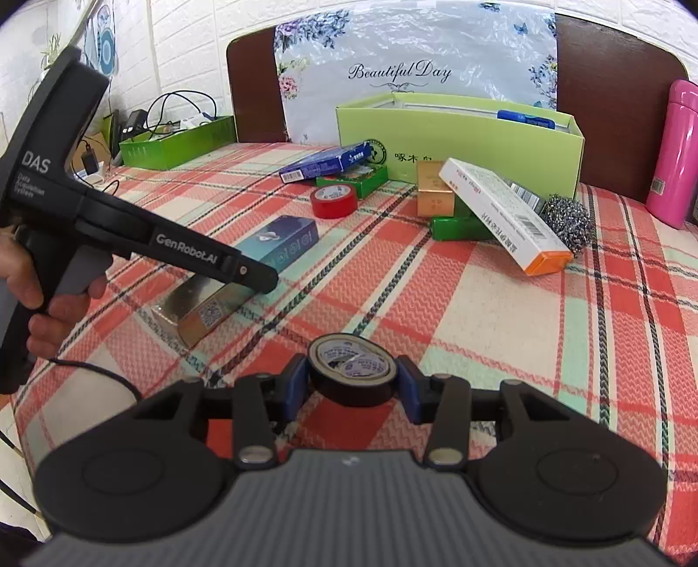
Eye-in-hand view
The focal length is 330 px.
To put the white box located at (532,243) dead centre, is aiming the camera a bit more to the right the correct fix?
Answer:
Yes.
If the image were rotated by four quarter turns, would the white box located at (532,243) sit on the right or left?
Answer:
Right.
